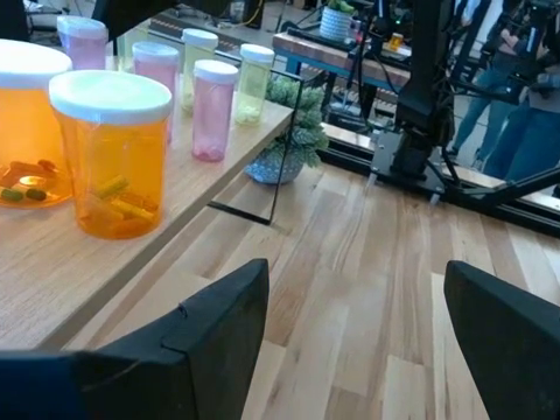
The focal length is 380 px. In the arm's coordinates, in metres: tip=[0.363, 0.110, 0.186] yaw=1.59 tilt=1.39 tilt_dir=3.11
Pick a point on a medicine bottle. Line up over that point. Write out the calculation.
Medicine bottle: pixel (111, 104)
Where the gripper would land: below the picture
Gap right in the picture ≈ -0.100 m
Gap up in the picture ≈ 0.062 m
Picture right, in the arm's axes = (cos(yaw), sin(yaw)) = (cos(1.59), sin(1.59)) = (-0.019, 1.000)
Picture up, in the arm's axes = (-sin(yaw), cos(yaw)) = (-1.000, -0.019)
Move = gap right × picture right + gap up × picture up = -0.100 × (-0.019, 1.000) + 0.062 × (-1.000, -0.019) = (-0.060, -0.101) m
Target = tip + move = (0.363, 0.110) + (-0.060, -0.101) = (0.303, 0.009) m
Distance to move = √((-0.060)² + (-0.101)²) = 0.117 m
Lined up to begin with (within 0.02 m)? 0.117 ≥ 0.02, so no
